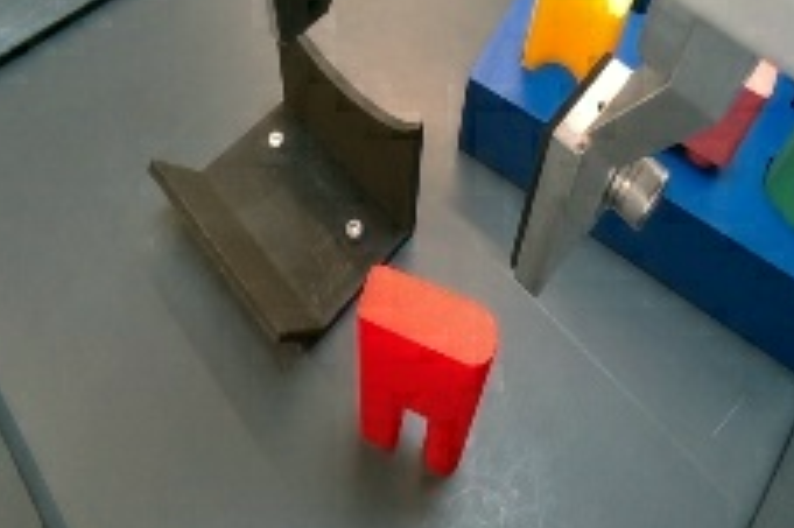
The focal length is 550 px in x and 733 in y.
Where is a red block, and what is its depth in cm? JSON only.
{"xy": [428, 351], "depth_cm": 20.2}
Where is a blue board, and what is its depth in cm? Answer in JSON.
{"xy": [715, 239], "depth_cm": 29.2}
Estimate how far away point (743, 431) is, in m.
0.291
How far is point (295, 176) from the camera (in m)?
0.354
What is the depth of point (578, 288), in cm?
32.9
